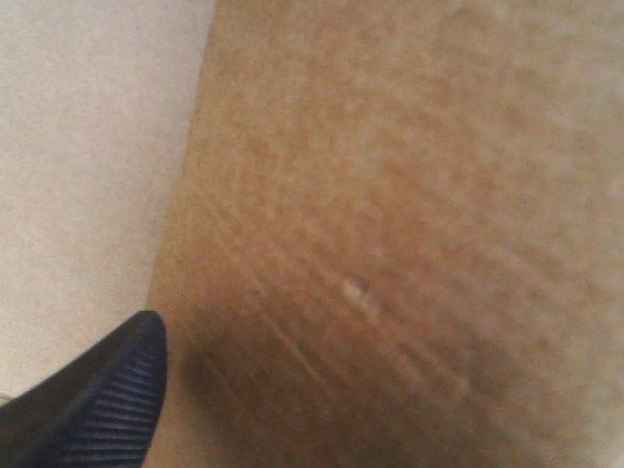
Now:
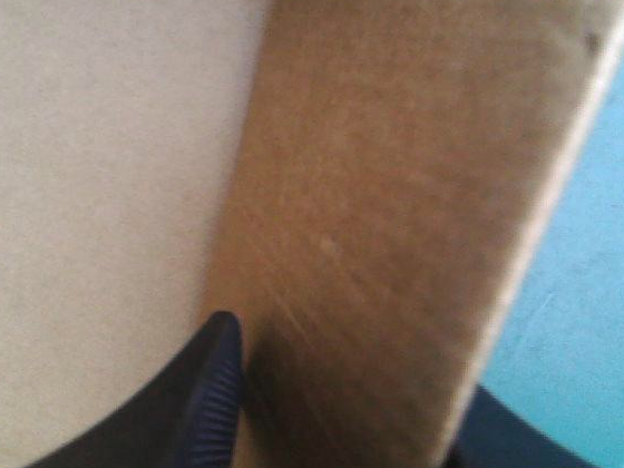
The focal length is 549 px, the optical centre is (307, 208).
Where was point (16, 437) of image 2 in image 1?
hidden
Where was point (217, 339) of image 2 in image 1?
on the gripper
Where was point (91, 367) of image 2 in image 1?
hidden
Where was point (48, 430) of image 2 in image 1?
hidden
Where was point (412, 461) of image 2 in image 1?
on the gripper
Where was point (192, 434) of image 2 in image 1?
on the gripper
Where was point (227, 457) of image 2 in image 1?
on the gripper
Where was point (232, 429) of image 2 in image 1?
on the gripper
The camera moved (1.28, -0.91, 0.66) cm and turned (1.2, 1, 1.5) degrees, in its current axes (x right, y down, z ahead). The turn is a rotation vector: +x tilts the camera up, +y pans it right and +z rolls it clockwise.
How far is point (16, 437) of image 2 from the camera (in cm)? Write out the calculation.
Match in image 1: hidden, so can't triangulate
Estimated depth ≈ 18.8 cm
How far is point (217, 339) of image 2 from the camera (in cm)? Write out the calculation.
Match in image 1: it moves with the camera, so can't triangulate
Estimated depth ≈ 10.3 cm
